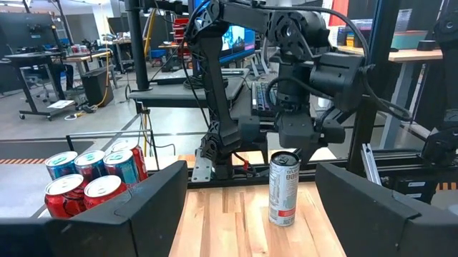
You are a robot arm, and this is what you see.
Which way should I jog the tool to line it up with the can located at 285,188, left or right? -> right
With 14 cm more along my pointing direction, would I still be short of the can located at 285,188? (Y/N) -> Y
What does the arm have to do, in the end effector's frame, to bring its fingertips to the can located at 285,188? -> right by 9.2 cm; down by 20.1 cm; forward by 28.3 cm
